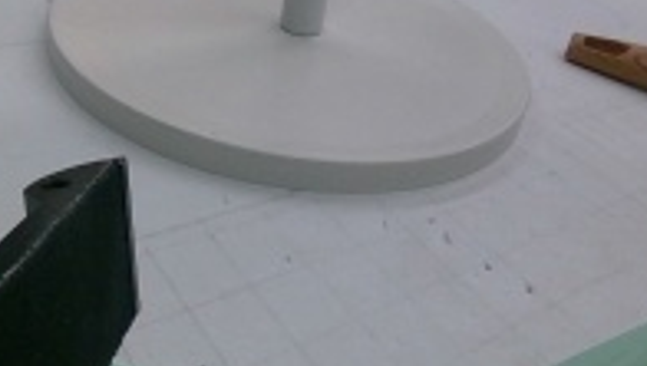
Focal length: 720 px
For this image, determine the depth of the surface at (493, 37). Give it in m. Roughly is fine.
approximately 0.35 m
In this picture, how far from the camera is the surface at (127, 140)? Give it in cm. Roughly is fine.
approximately 25 cm
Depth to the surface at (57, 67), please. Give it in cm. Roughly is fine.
approximately 27 cm
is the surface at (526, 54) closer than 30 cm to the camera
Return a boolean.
false
